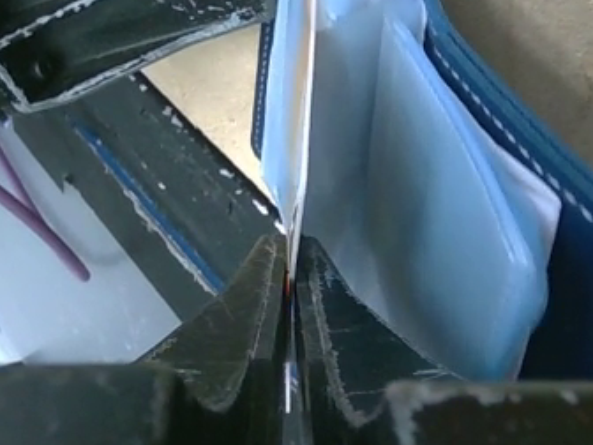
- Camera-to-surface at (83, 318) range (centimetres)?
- Roughly 47.6 cm from the viewpoint.
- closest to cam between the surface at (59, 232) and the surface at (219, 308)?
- Looks like the surface at (219, 308).
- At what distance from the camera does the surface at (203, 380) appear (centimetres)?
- Approximately 7.6 cm.
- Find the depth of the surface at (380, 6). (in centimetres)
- Roughly 14.0 cm.
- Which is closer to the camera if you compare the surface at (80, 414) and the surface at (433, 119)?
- Closer: the surface at (80, 414)
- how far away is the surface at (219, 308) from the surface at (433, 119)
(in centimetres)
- Roughly 5.5 cm in a straight line.
